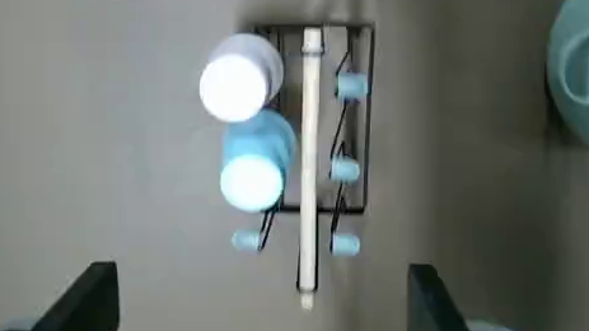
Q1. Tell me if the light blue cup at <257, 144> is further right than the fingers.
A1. No.

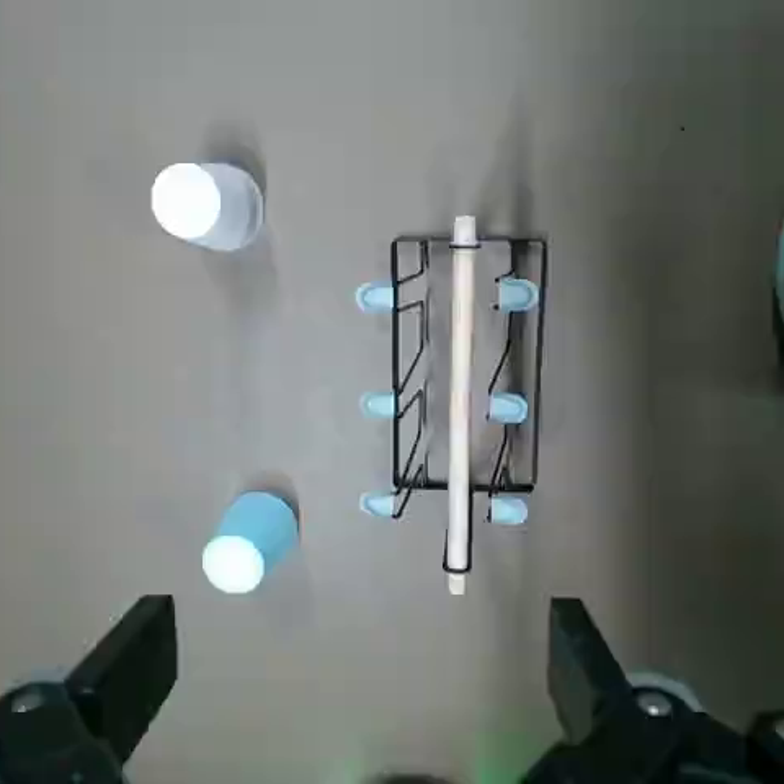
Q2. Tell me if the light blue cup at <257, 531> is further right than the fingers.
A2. No.

